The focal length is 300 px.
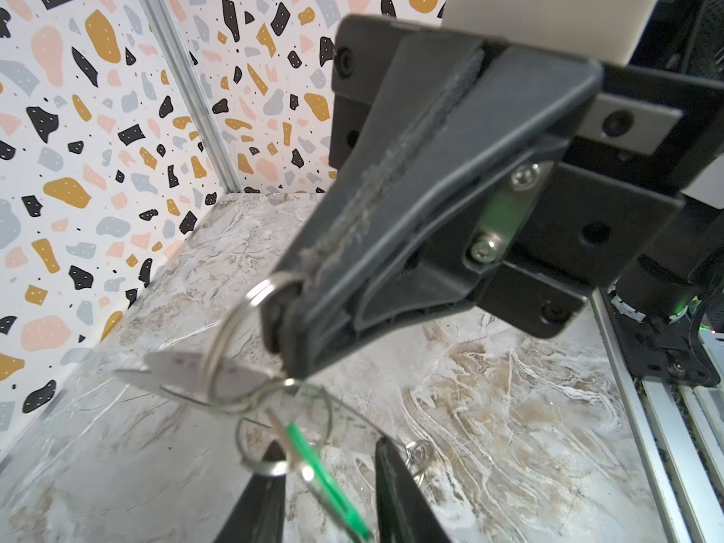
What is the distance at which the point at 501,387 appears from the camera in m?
0.364

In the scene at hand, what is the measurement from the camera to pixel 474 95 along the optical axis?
0.213 feet

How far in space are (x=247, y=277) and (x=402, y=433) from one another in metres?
0.354

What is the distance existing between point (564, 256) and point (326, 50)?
0.621 metres

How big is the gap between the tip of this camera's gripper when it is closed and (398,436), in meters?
0.273

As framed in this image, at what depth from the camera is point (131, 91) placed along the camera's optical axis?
528mm

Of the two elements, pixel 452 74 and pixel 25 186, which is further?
pixel 25 186

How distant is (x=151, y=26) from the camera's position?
562 mm

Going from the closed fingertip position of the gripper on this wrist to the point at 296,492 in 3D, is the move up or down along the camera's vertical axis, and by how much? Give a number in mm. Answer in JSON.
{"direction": "down", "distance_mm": 160}

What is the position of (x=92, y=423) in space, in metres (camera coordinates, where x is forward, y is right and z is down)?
(0.364, -0.367, 0.192)

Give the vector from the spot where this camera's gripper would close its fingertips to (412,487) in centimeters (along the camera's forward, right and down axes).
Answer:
(-1.8, 2.3, -0.7)

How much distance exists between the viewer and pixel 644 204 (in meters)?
0.084

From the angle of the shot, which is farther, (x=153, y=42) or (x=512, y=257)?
(x=153, y=42)

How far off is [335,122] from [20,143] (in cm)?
54.4

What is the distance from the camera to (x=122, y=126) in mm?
514

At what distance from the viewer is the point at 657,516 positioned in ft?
0.917

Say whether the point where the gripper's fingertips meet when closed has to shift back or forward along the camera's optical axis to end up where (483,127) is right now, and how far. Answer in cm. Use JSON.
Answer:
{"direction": "back", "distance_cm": 3.0}

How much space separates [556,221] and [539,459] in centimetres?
30.9

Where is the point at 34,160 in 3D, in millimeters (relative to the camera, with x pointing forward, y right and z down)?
(391, -470, -150)

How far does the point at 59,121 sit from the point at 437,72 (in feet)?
2.016

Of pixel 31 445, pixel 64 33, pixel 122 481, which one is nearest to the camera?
pixel 122 481

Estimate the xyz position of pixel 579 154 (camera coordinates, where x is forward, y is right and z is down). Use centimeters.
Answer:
(9.4, 6.0, -3.0)

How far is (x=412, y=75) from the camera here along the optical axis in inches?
2.78

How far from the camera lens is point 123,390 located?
1.293 ft

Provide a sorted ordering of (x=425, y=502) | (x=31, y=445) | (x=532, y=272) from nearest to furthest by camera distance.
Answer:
(x=425, y=502) < (x=532, y=272) < (x=31, y=445)

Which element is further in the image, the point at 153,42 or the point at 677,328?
the point at 153,42

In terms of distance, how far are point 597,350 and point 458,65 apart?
16.74 inches
